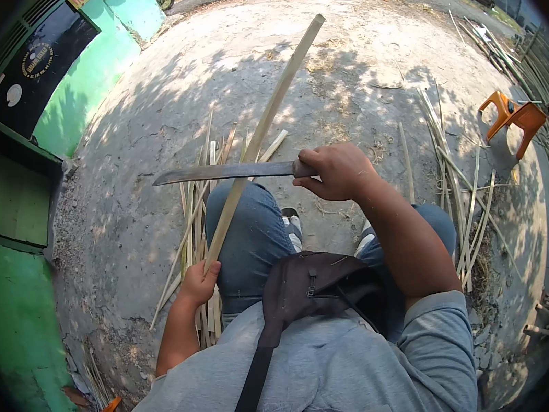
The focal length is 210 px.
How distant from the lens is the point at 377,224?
302 mm

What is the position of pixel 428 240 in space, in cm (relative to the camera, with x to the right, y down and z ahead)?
(23.4, 5.1, 25.5)

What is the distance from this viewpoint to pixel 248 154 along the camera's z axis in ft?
1.23

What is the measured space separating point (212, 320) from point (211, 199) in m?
0.54

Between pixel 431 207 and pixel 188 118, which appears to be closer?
pixel 431 207

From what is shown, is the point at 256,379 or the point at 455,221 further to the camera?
the point at 455,221

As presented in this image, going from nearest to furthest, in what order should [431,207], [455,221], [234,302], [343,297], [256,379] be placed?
[256,379] → [343,297] → [431,207] → [234,302] → [455,221]

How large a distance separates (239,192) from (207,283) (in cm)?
19.1

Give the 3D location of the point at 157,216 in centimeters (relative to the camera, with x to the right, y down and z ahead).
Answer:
(-53.9, 4.4, 86.6)

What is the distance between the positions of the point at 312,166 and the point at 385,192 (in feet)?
0.41

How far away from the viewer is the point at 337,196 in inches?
13.08

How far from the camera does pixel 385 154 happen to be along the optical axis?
798 mm

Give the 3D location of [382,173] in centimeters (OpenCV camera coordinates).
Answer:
(44.2, -13.5, 78.0)

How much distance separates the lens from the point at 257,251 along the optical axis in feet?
1.33

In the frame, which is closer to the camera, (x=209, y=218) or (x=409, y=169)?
(x=209, y=218)

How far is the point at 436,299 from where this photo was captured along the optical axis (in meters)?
0.22

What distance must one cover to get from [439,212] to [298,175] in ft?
0.95

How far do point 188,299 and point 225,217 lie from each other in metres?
0.18

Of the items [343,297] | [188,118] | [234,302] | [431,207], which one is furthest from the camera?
[188,118]

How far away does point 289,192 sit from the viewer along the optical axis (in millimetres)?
830

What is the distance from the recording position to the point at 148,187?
0.91 m

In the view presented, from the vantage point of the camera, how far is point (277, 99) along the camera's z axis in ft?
1.19

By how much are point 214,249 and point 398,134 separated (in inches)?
35.63
